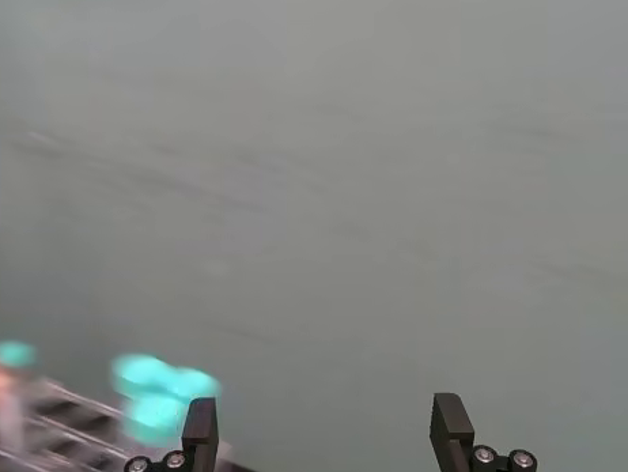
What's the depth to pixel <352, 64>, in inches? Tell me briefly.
Measured from the camera, pixel <352, 64> is 20.3 inches away.
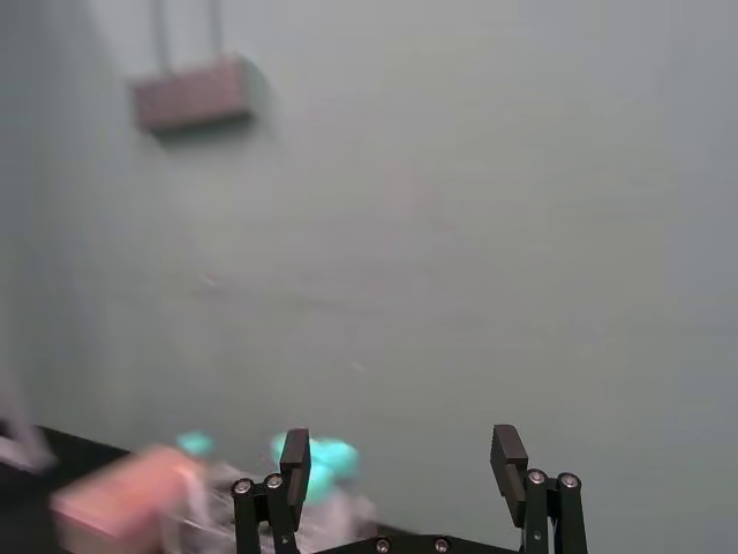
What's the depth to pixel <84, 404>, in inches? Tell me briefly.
Measured from the camera, pixel <84, 404> is 42.5 inches away.
